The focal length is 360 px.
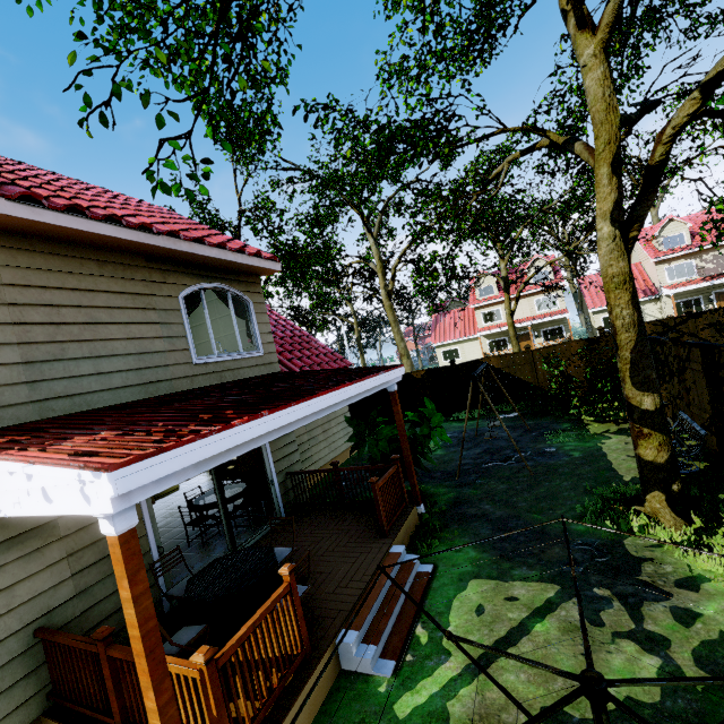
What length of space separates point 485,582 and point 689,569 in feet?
8.07

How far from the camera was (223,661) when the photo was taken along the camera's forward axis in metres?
3.11

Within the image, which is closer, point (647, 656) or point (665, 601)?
point (647, 656)

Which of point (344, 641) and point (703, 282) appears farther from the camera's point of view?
point (703, 282)

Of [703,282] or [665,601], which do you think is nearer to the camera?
[665,601]

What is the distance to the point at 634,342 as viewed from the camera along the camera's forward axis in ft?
17.6

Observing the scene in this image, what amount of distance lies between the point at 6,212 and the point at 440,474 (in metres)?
9.60

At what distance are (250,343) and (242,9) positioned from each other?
955 centimetres

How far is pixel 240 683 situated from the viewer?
3.23m

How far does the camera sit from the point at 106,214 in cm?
532

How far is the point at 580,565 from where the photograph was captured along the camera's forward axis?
5.07 meters

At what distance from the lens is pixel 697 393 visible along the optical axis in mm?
7512

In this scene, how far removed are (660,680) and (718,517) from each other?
5.64 metres

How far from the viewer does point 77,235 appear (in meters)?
5.16

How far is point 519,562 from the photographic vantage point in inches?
213

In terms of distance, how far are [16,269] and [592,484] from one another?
10158 mm

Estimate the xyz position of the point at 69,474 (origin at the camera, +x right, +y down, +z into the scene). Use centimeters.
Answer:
(-199, 77, 246)

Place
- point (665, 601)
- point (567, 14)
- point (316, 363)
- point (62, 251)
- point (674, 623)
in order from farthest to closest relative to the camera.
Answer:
point (316, 363)
point (567, 14)
point (62, 251)
point (665, 601)
point (674, 623)

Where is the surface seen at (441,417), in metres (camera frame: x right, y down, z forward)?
(1.87, 1.31, 8.49)

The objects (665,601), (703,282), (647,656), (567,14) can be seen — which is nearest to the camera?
(647,656)

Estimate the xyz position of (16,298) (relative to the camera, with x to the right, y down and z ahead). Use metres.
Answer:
(-4.40, -0.81, 4.61)

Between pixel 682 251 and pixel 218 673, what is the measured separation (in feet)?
130

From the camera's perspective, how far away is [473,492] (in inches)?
321
